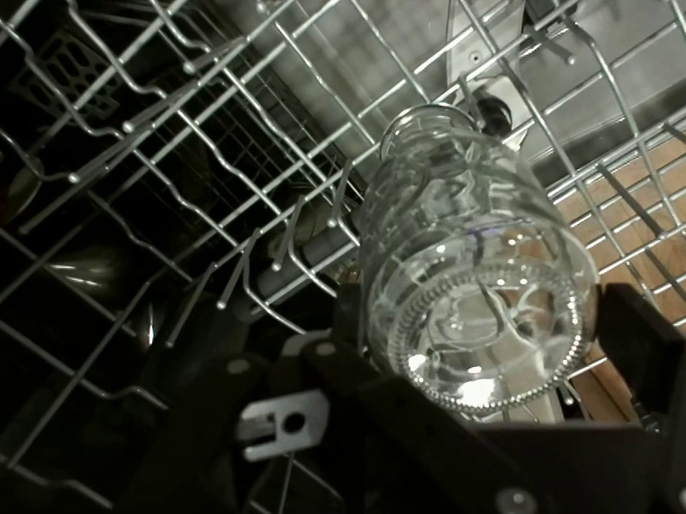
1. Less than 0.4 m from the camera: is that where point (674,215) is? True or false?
true
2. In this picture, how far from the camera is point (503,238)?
Maybe 0.144 m.
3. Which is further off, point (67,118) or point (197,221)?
Point (197,221), by depth.
